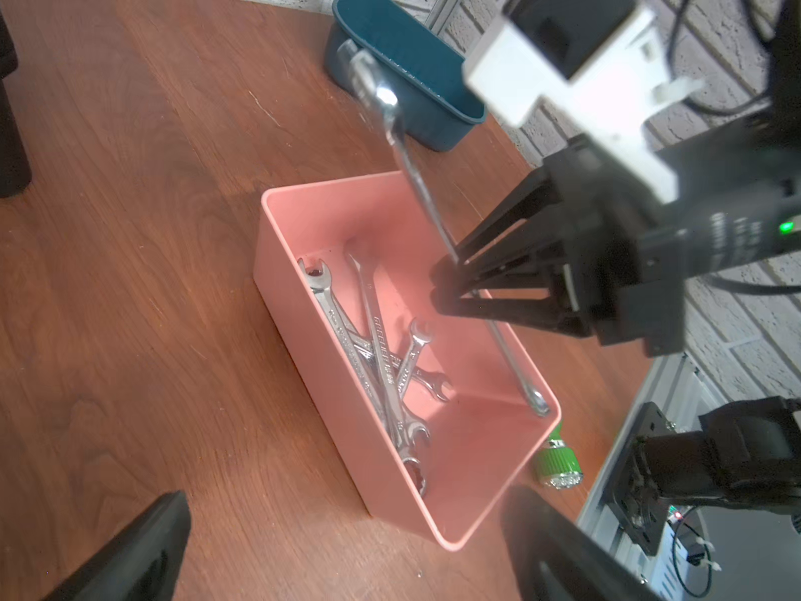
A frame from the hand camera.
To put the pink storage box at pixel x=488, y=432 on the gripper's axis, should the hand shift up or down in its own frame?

Go down.

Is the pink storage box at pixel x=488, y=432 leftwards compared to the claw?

no

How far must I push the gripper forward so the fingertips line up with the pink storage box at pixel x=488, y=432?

14.5 cm or so.

